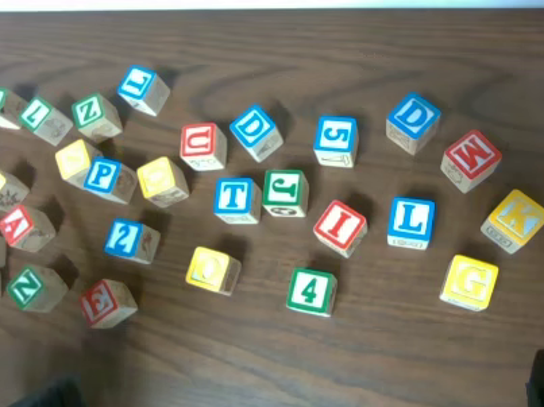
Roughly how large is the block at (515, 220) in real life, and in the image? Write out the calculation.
Actual size ≈ 3.7 cm
Edge pixels: (497, 243), (532, 200)
Size in pixels = √((532 − 497)² + (243 − 200)²) = 55 px
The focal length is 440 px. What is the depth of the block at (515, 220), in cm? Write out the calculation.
Depth = focal length × actual size ÷ size in pixels = 440 × 3.7 ÷ 55 = 29.6 cm
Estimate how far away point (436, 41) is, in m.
0.38
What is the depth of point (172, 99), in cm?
42.4
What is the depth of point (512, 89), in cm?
35.6
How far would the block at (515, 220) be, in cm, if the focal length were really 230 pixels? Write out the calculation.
Depth = focal length × actual size ÷ size in pixels = 230 × 3.7 ÷ 55 = 15.5 cm
